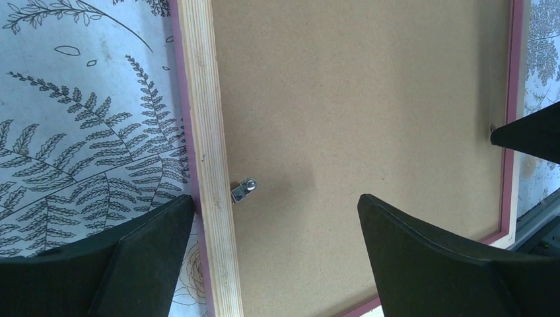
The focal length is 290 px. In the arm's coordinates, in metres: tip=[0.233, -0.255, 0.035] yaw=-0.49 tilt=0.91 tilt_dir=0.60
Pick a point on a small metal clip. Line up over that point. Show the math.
Small metal clip: at (245, 187)
Going straight down, the gripper lands at: (258, 190)
Offset right in the image ~ -0.009 m
Offset up in the image ~ 0.002 m
Image right, in the arm's axes = (cos(yaw), sin(yaw)) = (cos(-0.49), sin(-0.49)) = (0.882, -0.471)
Image up, in the arm's axes = (-sin(yaw), cos(yaw)) = (0.471, 0.882)
Move = offset right * image right + offset up * image up = -0.009 * (0.882, -0.471) + 0.002 * (0.471, 0.882) = (-0.007, 0.006) m
Target = tip + move = (0.233, -0.255) + (-0.007, 0.006) = (0.226, -0.249) m
Distance to move = sqrt((-0.007)**2 + 0.006**2) = 0.009 m
Lined up before the move (within 0.02 m)? 0.009 < 0.02, so yes
